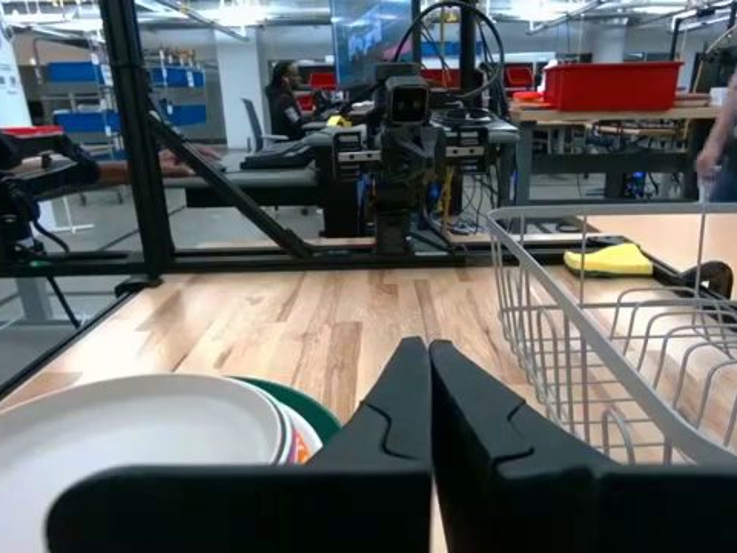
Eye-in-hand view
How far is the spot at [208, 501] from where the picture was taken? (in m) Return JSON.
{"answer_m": 0.036}
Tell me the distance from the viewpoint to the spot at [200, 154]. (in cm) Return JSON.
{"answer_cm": 75.7}
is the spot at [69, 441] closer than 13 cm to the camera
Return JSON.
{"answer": false}
